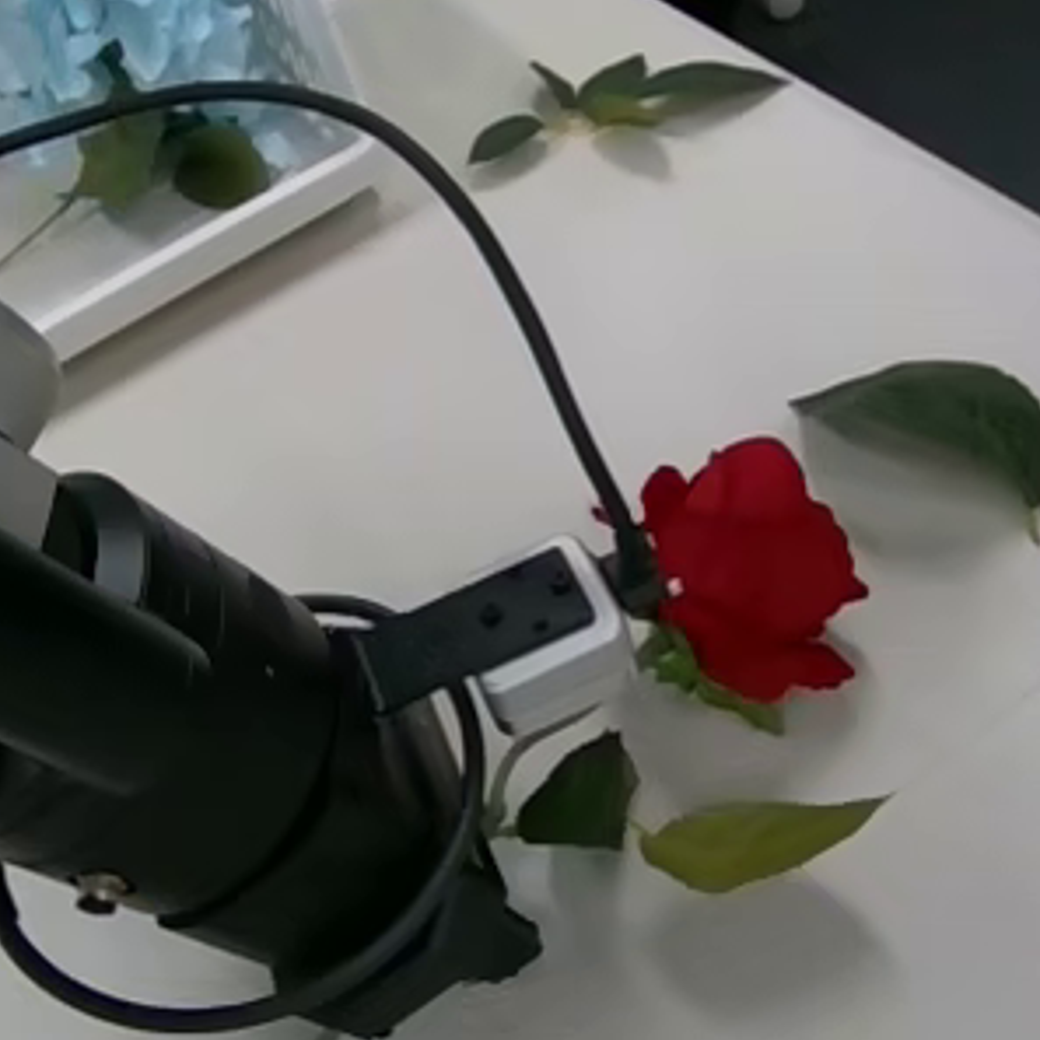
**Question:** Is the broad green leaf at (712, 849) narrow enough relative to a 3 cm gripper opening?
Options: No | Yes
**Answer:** Yes

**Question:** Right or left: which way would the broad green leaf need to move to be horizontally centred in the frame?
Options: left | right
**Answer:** left

